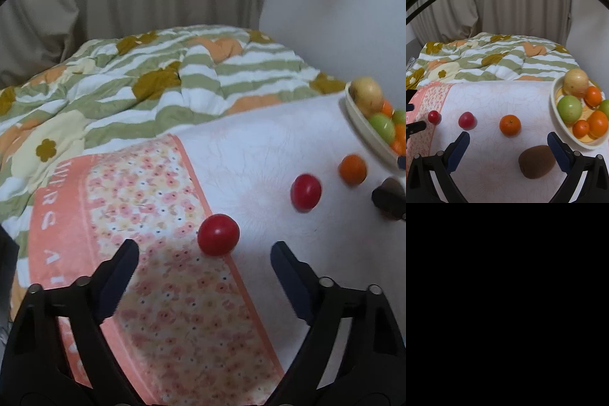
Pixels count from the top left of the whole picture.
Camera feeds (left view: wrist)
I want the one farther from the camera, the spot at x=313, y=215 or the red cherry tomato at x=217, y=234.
I'd go with the spot at x=313, y=215.

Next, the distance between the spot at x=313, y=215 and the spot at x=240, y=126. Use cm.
Estimated: 12.9cm.

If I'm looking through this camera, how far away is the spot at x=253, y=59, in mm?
598mm.

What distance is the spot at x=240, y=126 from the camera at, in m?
0.209m or so.

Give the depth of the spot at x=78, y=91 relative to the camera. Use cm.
I'd estimate 48.1cm.

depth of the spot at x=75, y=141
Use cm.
Around 41.8cm.

